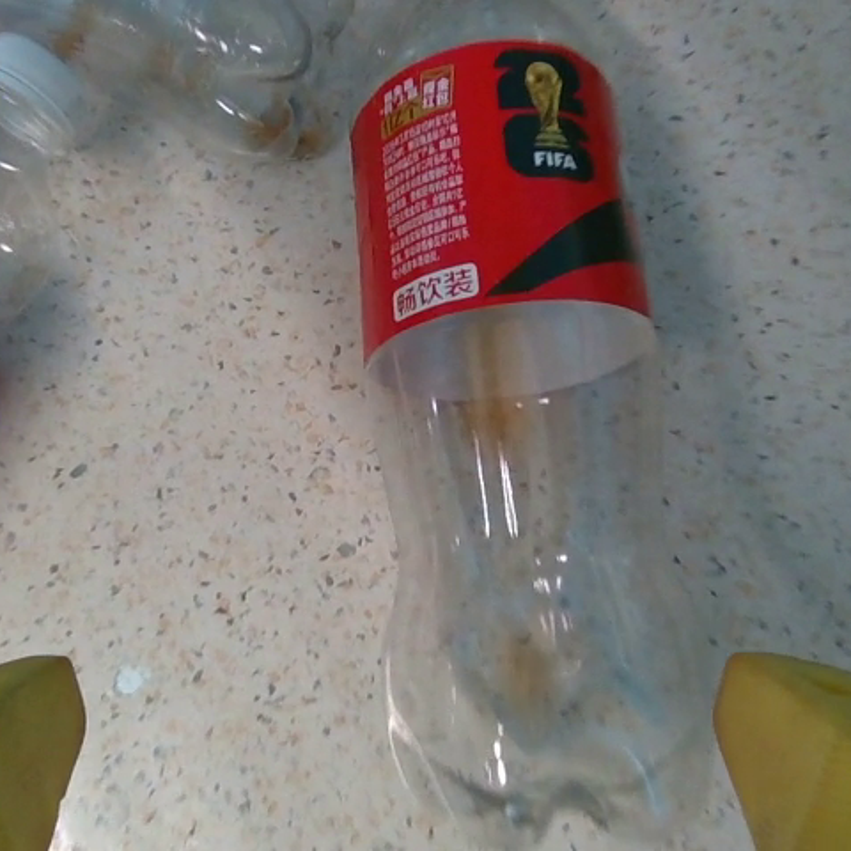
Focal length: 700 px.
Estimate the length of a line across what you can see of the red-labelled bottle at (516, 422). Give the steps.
Physical size ≈ 8.2 cm
Edges: (380, 431), (658, 413)
Size in pixels = √((658 − 380)² + (431 − 413)²) = 279 px
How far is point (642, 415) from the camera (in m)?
0.203
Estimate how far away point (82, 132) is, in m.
0.216
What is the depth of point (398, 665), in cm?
19.1
